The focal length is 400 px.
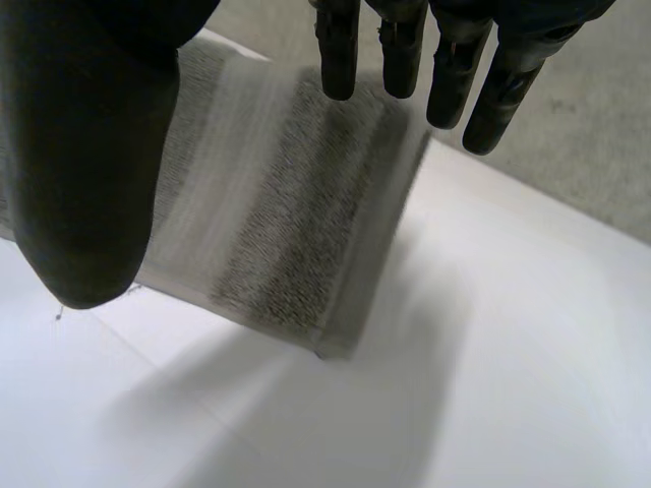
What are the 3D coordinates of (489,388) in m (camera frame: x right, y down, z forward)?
(0.123, 0.109, 0.291)

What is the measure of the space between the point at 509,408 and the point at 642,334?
200mm

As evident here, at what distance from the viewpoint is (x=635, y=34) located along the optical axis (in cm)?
45.8

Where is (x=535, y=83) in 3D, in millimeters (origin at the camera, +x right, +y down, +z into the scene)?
(279, -205, 520)

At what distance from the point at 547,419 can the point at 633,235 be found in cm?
36.9

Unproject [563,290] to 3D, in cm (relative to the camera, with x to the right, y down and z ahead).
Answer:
(23.9, 4.9, 39.5)

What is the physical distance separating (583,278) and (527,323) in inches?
4.96

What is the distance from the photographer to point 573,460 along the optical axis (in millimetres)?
270

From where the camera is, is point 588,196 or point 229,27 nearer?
point 588,196

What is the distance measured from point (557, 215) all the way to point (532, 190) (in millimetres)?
53

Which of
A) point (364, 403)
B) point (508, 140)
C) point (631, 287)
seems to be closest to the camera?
point (364, 403)

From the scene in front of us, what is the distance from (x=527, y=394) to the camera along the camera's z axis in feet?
0.970

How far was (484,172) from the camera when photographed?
21.34 inches

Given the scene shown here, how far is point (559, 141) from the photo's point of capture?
528 mm

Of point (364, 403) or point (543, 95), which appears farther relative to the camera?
point (543, 95)

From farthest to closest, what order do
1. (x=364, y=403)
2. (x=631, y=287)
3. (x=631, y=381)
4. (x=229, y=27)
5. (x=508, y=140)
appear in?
(x=229, y=27), (x=508, y=140), (x=631, y=287), (x=631, y=381), (x=364, y=403)

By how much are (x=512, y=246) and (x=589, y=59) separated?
0.268 m

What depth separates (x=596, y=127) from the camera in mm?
505

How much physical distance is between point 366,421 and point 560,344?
0.658 ft

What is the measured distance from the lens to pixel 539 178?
55.5 centimetres

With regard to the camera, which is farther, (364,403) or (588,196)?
(588,196)

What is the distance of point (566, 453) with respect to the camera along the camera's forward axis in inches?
10.70

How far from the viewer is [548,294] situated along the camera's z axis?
0.385 metres
